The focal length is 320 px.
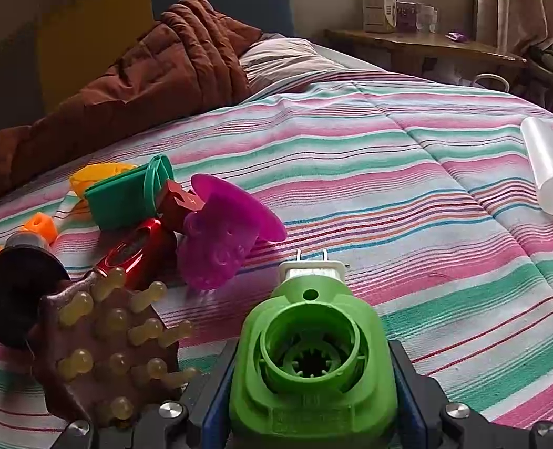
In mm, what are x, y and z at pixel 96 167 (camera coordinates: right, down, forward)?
(-154, -52, 244)

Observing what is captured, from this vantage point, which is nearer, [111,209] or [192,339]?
[192,339]

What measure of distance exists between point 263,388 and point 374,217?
0.435 feet

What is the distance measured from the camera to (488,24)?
982 mm

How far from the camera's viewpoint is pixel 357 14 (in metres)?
1.046

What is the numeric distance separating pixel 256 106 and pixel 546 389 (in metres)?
0.366

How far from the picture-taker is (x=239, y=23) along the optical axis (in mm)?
550

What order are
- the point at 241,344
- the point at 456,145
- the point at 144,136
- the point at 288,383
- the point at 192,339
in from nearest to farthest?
the point at 288,383 → the point at 241,344 → the point at 192,339 → the point at 456,145 → the point at 144,136

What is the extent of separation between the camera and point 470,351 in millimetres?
108

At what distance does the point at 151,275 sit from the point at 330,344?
111 millimetres

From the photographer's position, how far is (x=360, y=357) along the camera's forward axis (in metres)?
0.083

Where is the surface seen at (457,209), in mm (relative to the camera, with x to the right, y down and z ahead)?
(113, -12, 182)

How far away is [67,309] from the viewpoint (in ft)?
0.270

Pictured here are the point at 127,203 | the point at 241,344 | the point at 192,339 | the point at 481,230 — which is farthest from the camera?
the point at 127,203

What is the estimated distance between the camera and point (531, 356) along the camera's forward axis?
0.097 m

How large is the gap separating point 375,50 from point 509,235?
0.776 metres

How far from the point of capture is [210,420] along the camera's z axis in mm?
72

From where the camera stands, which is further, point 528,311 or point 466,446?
point 528,311

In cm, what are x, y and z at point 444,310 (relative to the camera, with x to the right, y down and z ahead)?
(7.4, 3.7, 12.6)

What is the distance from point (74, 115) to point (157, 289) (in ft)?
1.096

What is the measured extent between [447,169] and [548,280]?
0.121m

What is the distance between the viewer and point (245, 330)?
103 mm

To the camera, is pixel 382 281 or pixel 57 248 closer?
pixel 382 281
